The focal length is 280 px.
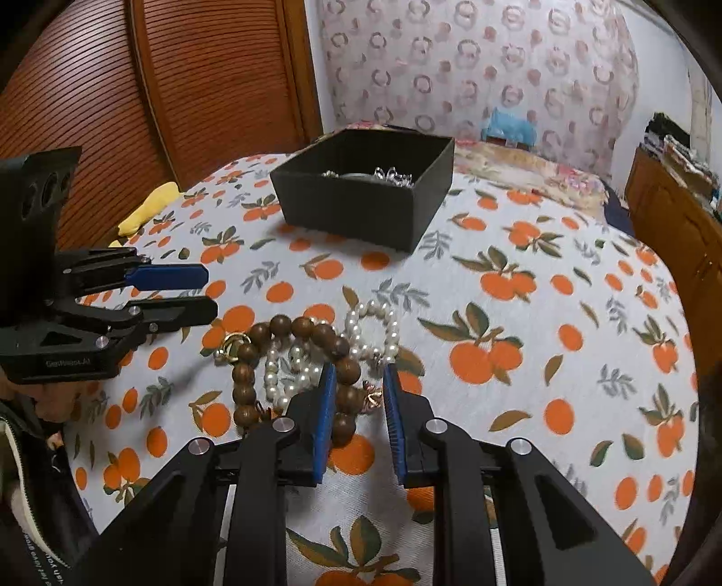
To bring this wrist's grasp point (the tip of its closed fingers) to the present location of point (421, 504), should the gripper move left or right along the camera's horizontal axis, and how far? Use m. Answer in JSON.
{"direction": "right", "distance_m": 0.027}

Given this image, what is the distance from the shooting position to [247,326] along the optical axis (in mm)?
179

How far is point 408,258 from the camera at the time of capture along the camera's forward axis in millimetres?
204

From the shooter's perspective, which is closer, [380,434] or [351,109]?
[380,434]

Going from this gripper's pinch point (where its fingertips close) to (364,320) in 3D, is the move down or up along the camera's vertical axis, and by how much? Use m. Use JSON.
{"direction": "up", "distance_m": 0.026}

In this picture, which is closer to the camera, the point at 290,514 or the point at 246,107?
the point at 290,514

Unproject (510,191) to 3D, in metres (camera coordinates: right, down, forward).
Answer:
(0.165, -0.124, 0.255)

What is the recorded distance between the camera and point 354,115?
6.178 feet

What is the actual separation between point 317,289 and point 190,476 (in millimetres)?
153

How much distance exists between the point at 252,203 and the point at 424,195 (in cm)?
20.6

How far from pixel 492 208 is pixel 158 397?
0.325 meters

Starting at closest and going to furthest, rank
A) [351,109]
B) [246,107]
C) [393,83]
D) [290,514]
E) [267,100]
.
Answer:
[290,514], [246,107], [267,100], [393,83], [351,109]

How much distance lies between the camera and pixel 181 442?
0.127 m

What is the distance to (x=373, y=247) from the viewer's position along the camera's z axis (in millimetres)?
216

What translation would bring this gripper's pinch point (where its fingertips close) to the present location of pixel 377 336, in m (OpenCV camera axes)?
(0.009, -0.017, 0.034)

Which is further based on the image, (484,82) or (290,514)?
(484,82)

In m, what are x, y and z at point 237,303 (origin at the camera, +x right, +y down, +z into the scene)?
(-0.091, 0.000, 0.194)

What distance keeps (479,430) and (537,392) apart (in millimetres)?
42

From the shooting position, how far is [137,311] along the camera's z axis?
104 mm

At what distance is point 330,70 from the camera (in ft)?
5.334

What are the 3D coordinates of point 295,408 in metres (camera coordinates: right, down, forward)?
(-0.023, 0.037, 0.091)

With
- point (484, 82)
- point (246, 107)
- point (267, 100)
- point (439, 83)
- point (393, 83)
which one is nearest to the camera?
point (246, 107)

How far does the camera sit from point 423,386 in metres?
0.141

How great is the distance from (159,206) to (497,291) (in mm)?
734

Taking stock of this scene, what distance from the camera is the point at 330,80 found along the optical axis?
5.574ft

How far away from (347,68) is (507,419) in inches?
93.45

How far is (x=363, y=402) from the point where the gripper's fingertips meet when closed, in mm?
13
